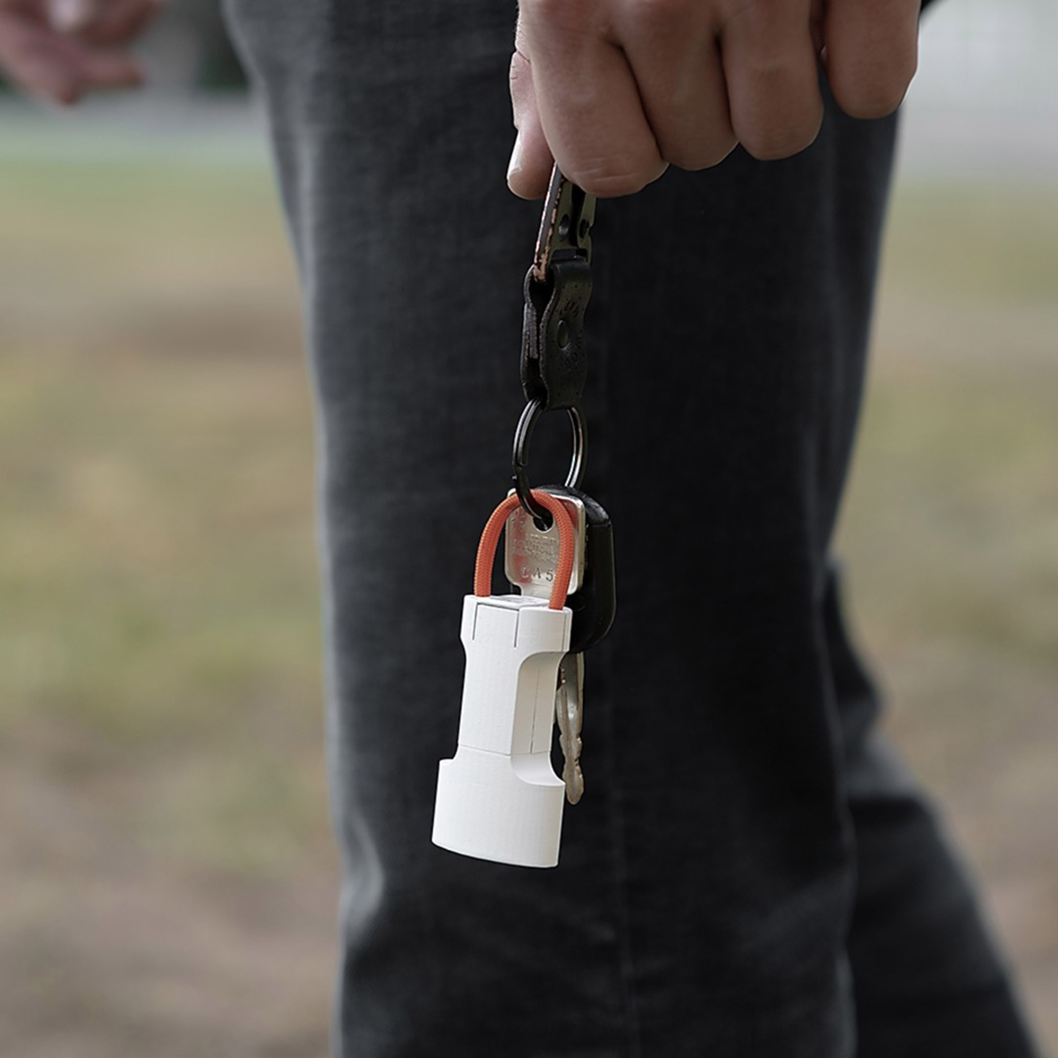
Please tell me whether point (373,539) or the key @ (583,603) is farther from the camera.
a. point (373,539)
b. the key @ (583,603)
a
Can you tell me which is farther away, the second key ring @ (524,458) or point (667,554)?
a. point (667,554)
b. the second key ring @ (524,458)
a
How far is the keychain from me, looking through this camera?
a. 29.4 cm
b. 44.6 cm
b
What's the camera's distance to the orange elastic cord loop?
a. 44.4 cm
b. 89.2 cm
a
